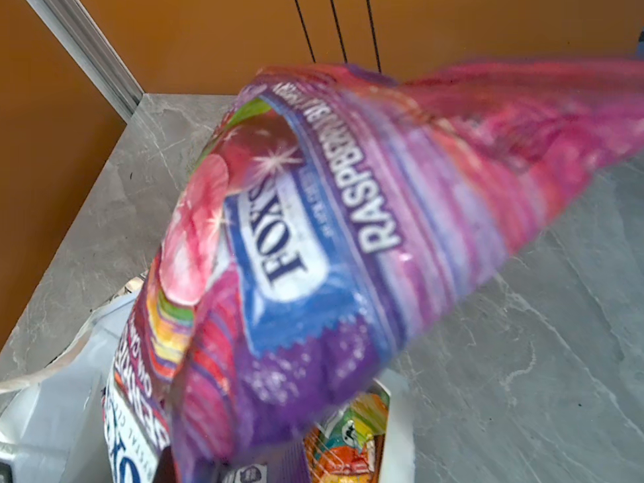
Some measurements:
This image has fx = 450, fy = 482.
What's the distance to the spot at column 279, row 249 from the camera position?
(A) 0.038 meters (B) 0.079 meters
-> (B)
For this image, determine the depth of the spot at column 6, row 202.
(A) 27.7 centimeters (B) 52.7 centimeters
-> (B)
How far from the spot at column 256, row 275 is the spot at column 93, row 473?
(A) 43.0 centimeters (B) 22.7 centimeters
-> (B)
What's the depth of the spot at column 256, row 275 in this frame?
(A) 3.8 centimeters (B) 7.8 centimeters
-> (B)
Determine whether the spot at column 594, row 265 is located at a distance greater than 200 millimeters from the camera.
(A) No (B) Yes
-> (B)
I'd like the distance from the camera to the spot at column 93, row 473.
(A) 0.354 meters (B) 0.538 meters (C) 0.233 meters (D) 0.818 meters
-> (C)
